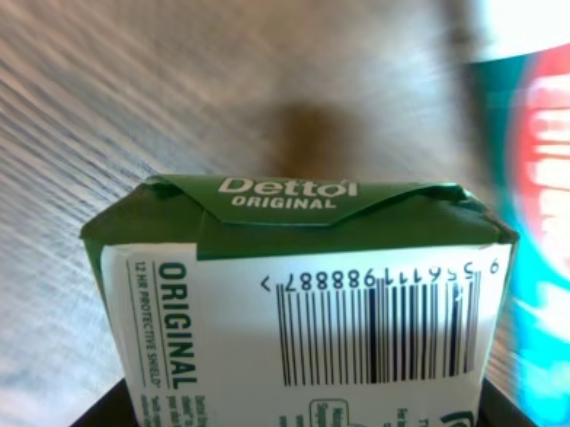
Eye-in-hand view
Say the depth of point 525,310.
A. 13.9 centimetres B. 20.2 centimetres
A
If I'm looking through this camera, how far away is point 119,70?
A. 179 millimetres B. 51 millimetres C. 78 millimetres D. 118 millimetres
D
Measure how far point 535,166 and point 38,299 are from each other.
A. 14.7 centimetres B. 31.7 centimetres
A
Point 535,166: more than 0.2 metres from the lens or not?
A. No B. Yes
A
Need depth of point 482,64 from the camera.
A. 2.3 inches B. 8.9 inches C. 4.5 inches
C
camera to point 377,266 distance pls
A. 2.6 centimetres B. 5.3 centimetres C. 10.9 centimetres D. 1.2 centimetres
B
